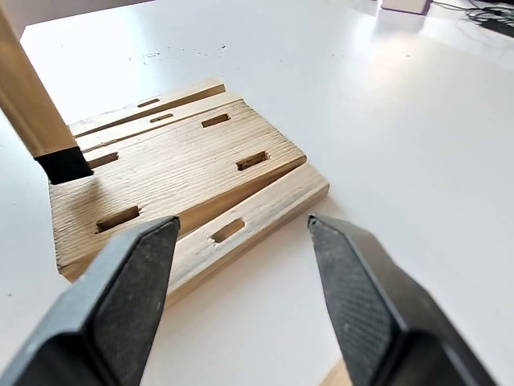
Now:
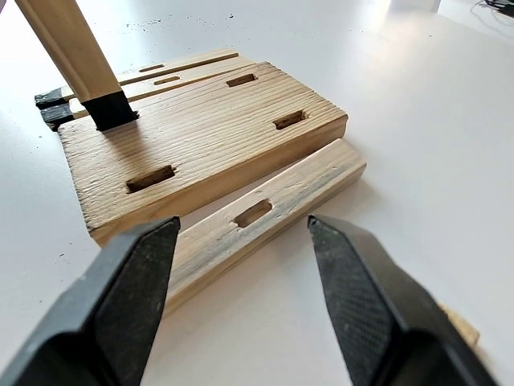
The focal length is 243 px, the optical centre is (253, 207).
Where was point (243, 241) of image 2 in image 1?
[219, 254]
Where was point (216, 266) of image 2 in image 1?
[194, 276]
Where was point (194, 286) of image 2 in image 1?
[176, 293]
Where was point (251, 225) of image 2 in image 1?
[226, 240]
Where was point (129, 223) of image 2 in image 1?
hidden
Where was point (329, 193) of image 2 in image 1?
[297, 210]
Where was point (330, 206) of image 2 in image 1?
[299, 221]
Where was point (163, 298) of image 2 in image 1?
on the gripper
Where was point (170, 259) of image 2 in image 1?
on the gripper
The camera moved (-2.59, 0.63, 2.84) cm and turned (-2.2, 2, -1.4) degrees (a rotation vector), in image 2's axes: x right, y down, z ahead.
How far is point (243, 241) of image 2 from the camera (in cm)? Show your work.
In image 1: (219, 254)
Lens distortion: small
Corrected for the turn = (219, 254) rotated by (2.2, -2, 1.4) degrees = (210, 244)
Parallax in x = 210 - 243 = -33 px
Pixels from centre = 210 - 253 = -43 px
Depth = (focal length * move right - pixels from centre * move ahead) / parallax = (243 * (-2.59) - (-43) * 2.84) / (-33) = (-629.37 - (-122.12)) / (-33) = -507.25 / (-33) = 15.4 cm
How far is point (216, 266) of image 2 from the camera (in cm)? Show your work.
In image 1: (194, 276)
Lens distortion: small
Corrected for the turn = (194, 276) rotated by (2.2, -2, 1.4) degrees = (184, 265)
Parallax in x = 184 - 216 = -32 px
Pixels from centre = 184 - 253 = -69 px
Depth = (focal length * move right - pixels from centre * move ahead) / parallax = (243 * (-2.59) - (-69) * 2.84) / (-32) = (-629.37 - (-195.96)) / (-32) = -433.41 / (-32) = 13.5 cm
